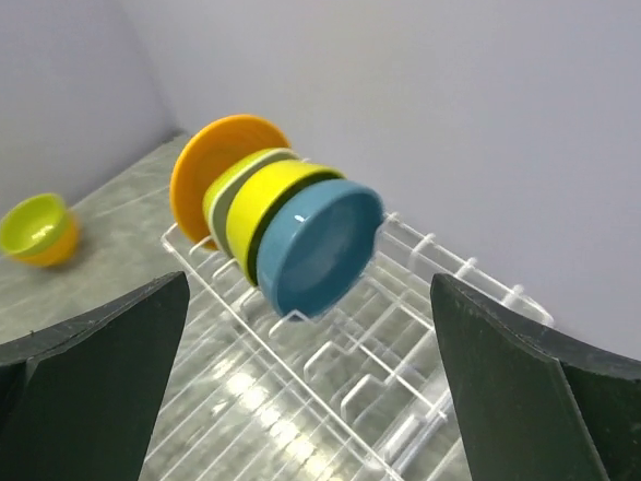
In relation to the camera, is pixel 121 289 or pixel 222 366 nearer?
pixel 222 366

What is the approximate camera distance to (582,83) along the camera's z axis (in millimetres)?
271

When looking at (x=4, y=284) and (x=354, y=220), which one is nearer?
(x=354, y=220)

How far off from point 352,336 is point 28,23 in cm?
68.1

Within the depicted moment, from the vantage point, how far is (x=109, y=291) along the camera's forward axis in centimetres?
65.5

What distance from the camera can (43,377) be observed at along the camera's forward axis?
0.248 ft

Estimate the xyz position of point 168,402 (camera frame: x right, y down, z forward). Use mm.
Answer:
(-188, 200, 533)

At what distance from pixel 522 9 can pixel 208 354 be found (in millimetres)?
502

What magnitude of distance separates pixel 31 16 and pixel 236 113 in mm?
348

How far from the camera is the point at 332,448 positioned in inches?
18.55

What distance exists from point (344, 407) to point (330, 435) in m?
0.034

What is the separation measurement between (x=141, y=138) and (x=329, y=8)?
620mm

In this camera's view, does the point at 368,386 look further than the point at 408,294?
No

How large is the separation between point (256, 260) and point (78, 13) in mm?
652

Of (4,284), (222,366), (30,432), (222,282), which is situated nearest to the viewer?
(30,432)

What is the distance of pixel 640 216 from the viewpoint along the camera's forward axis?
302 millimetres

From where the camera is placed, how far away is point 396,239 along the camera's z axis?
1.795 feet

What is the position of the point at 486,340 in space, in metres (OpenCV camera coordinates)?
(0.039, 0.023, 0.100)

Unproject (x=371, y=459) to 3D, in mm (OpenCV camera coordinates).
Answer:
(54, 232, 457)

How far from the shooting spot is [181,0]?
57.1 centimetres

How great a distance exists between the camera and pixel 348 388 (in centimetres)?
50.8

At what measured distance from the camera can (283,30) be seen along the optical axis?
0.457 metres

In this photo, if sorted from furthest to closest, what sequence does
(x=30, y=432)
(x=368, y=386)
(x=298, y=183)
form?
(x=368, y=386) > (x=298, y=183) > (x=30, y=432)
